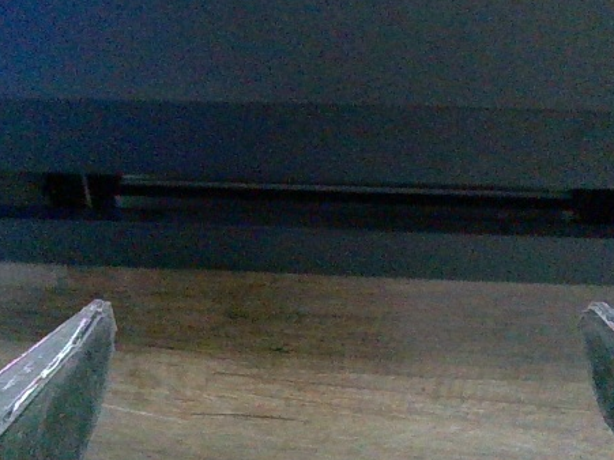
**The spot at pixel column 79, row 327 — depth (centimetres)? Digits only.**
8.9

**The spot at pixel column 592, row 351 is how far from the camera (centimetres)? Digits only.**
10.1

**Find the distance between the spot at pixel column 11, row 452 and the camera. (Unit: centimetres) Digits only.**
7.2

